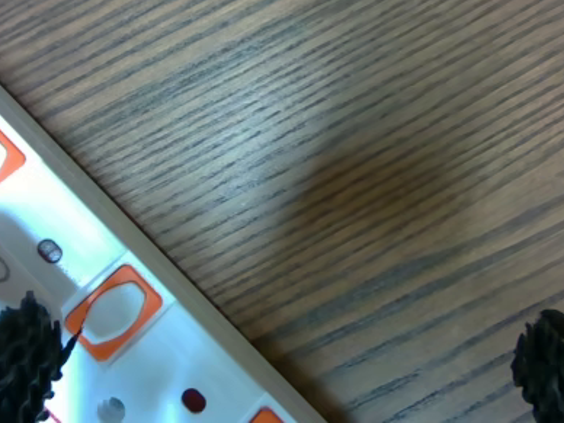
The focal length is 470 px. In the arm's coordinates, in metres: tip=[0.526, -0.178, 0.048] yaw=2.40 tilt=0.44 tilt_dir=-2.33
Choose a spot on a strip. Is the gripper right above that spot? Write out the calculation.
Strip: pixel (32, 279)
Where the gripper would land: (300, 276)
Error right in the image ≈ -0.062 m
Error up in the image ≈ 0.007 m
Image right, in the arm's axes = (cos(yaw), sin(yaw)) = (cos(2.40), sin(2.40)) = (-0.737, 0.675)
Image up, in the arm's axes = (-sin(yaw), cos(yaw)) = (-0.675, -0.737)
Move = error right * image right + error up * image up = -0.062 * (-0.737, 0.675) + 0.007 * (-0.675, -0.737) = (0.041, -0.047) m
Target = tip + move = (0.526, -0.178) + (0.041, -0.047) = (0.567, -0.225) m
Distance to move = sqrt(0.041^2 + (-0.047)^2) = 0.062 m
Lined up (within 0.02 m)? 0.062 >= 0.02, so no
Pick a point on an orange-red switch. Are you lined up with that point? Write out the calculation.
Orange-red switch: pixel (111, 310)
Where the gripper would land: (300, 276)
Error right in the image ≈ -0.049 m
Error up in the image ≈ -0.004 m
Image right, in the arm's axes = (cos(yaw), sin(yaw)) = (cos(2.40), sin(2.40)) = (-0.737, 0.675)
Image up, in the arm's axes = (-sin(yaw), cos(yaw)) = (-0.675, -0.737)
Move = error right * image right + error up * image up = -0.049 * (-0.737, 0.675) + (-0.004) * (-0.675, -0.737) = (0.039, -0.030) m
Target = tip + move = (0.526, -0.178) + (0.039, -0.030) = (0.565, -0.208) m
Distance to move = sqrt(0.039^2 + (-0.030)^2) = 0.049 m
Lined up (within 0.02 m)? 0.049 >= 0.02, so no
